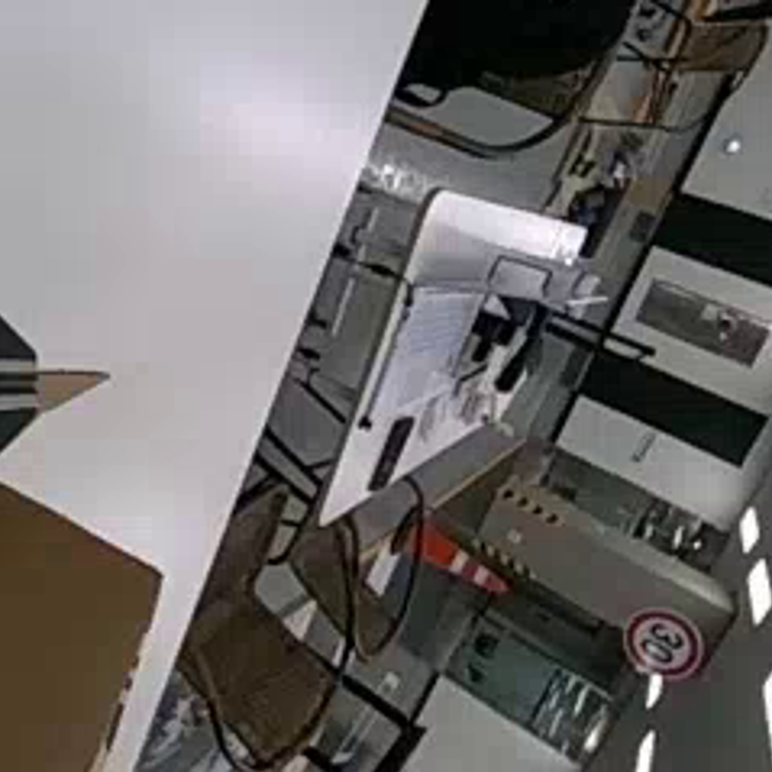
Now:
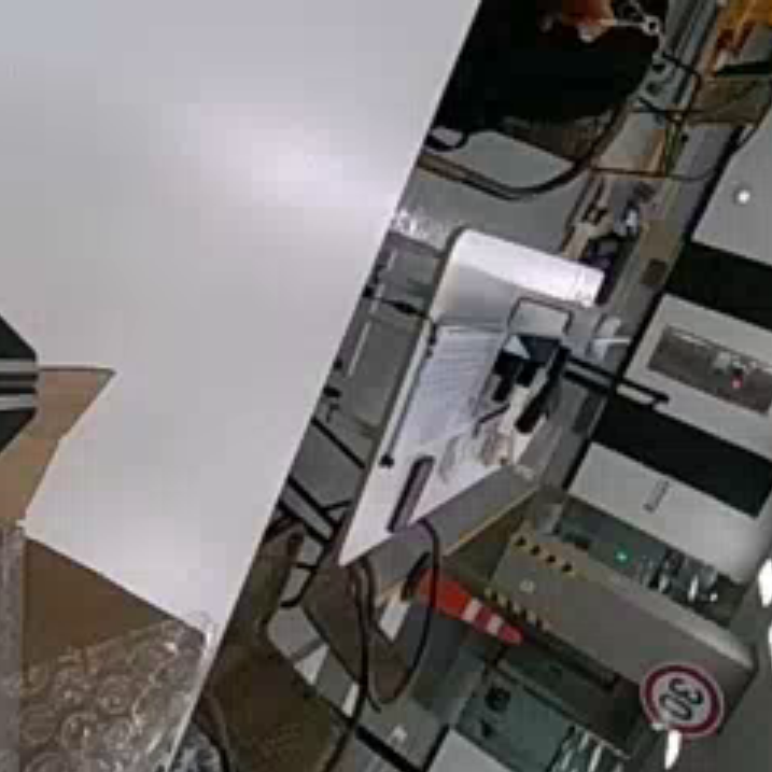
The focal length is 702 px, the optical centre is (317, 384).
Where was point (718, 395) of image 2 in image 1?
[705, 347]
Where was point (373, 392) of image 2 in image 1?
[354, 352]
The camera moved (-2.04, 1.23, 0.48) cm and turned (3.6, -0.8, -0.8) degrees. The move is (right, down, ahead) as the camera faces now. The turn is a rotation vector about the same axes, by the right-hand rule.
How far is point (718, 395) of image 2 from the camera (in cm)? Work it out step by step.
Match in image 1: (705, 347)
Lens distortion: small
Corrected for the turn = (705, 347) rotated by (-3.6, 0.8, 0.8) degrees = (718, 397)
Disparity in y = 397 - 395 = 2 px, too small to triangulate
Depth by eye ≈ 782.8 cm
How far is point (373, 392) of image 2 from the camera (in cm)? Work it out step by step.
Match in image 1: (354, 352)
Lens distortion: small
Corrected for the turn = (354, 352) rotated by (-3.6, 0.8, 0.8) degrees = (364, 397)
Disparity in x = 364 - 373 = -9 px, too small to triangulate
Depth by eye ≈ 295.8 cm
